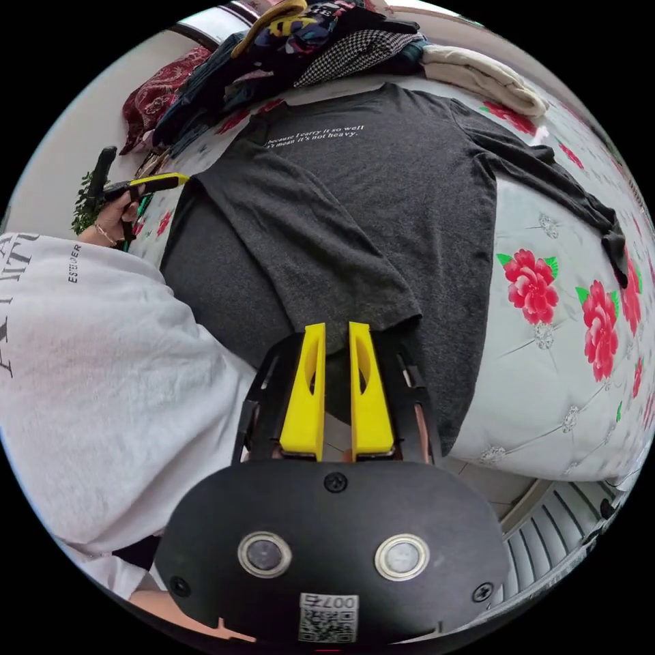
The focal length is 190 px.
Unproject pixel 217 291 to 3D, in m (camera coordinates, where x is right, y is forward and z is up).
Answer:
(-0.176, 0.270, 0.065)

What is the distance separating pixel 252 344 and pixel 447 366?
0.788 feet

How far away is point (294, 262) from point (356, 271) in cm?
7.9

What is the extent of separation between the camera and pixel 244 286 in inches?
9.85

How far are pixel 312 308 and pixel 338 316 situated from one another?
0.031 meters

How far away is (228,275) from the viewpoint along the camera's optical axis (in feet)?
0.862

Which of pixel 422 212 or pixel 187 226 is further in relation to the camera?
pixel 187 226

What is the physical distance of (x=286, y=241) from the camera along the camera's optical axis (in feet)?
0.744

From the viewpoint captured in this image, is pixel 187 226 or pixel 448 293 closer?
pixel 448 293

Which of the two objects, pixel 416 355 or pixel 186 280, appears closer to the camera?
pixel 416 355

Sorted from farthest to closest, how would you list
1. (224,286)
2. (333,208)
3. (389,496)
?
1. (224,286)
2. (333,208)
3. (389,496)

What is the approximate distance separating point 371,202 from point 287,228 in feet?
0.368

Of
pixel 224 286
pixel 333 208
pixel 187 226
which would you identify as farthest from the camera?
pixel 187 226

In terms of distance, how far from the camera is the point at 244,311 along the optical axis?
0.250 metres

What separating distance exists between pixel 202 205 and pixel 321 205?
30.4cm

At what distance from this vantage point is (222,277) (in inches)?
10.54

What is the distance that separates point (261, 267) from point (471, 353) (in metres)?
0.272

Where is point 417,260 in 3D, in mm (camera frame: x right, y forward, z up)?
(96, 185, 77)

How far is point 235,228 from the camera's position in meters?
0.257

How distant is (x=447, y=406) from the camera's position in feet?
0.540

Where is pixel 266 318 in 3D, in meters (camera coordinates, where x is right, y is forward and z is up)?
(-0.080, 0.237, 0.018)

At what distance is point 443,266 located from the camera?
17.6 cm

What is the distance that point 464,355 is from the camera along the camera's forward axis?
16.4cm
